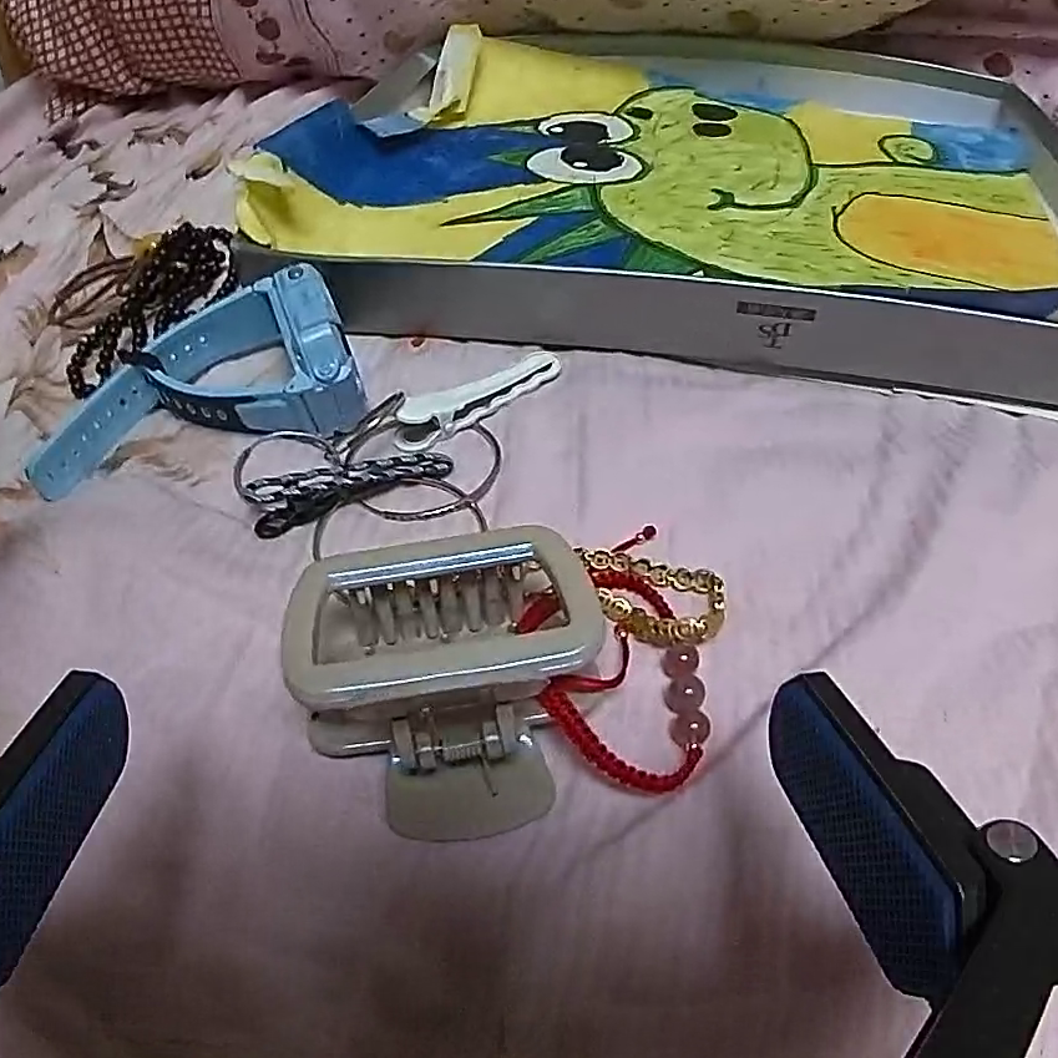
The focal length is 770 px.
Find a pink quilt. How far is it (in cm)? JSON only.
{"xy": [570, 1039], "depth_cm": 10.3}
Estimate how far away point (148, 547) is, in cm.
19.4
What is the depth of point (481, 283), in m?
0.226
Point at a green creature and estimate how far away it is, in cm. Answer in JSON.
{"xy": [708, 185], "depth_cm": 30.6}
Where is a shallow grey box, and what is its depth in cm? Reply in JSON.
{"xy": [728, 319], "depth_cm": 21.0}
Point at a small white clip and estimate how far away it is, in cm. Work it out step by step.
Pixel: (424, 420)
Opposite edges: (395, 428), (558, 374)
Apparent size = sqrt((558 - 395)^2 + (428 - 374)^2) = 172 px
Actual size ≈ 5.2 cm
Distance = focal length * actual size / apparent size = 770 * 5.2 / 172 = 23.3 cm
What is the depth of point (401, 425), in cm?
22.5
